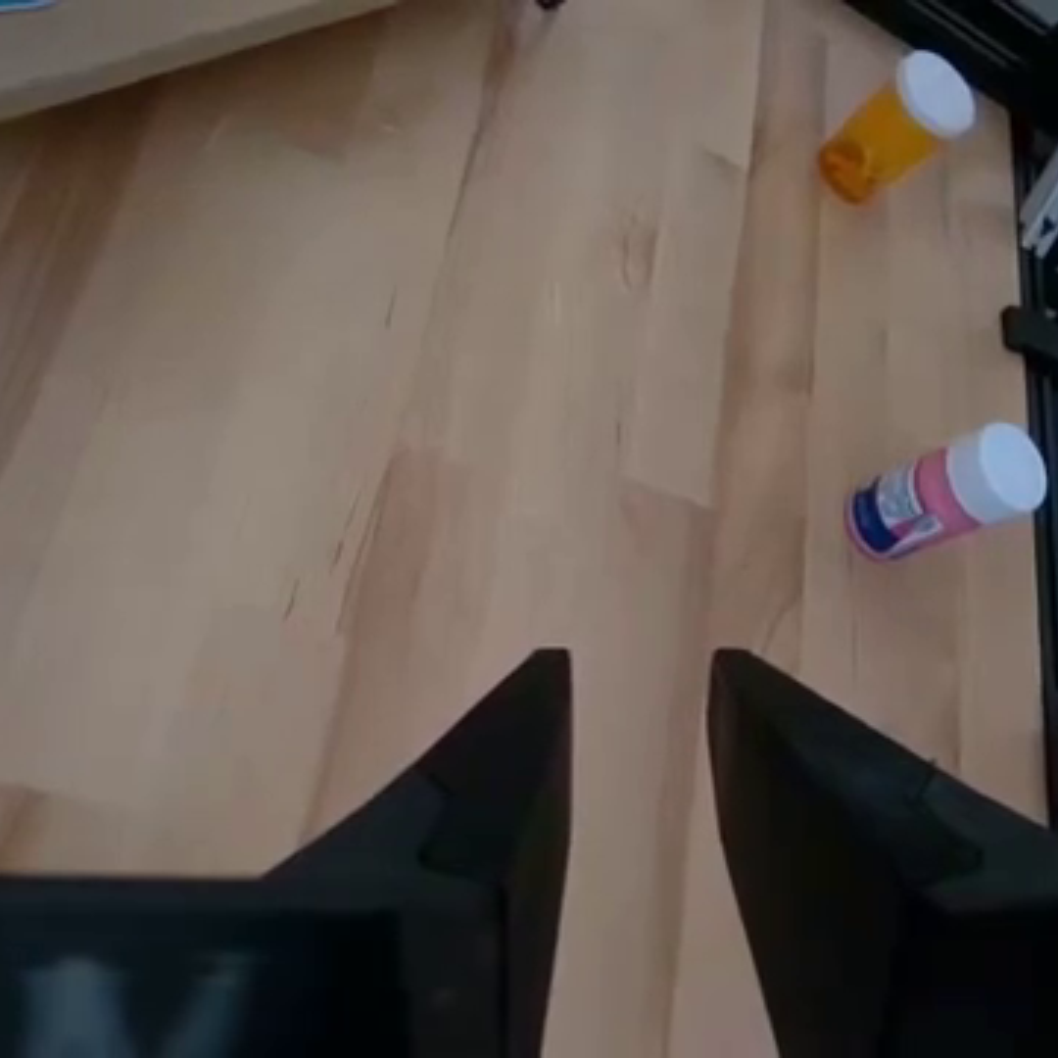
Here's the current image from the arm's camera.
[request] Could a parallel gripper set to 2 cm close around the orange bottle at (x=918, y=116)? (Y/N)
[reply] N
